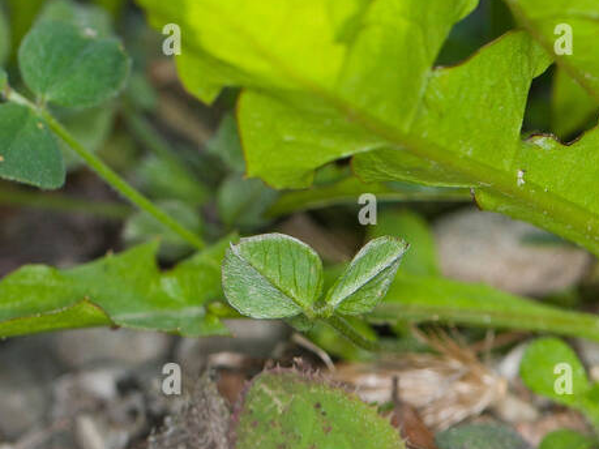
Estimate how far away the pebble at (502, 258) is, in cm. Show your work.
Endpoints: (433, 232), (588, 271)
True size ≈ 2.1 cm
Apparent size = √((588 - 433)² + (271 - 232)²) = 160 px
Focal length ≈ 4760 px
Depth = focal length · true size / apparent size = 4760 · 2.1 / 160 = 62.5 cm
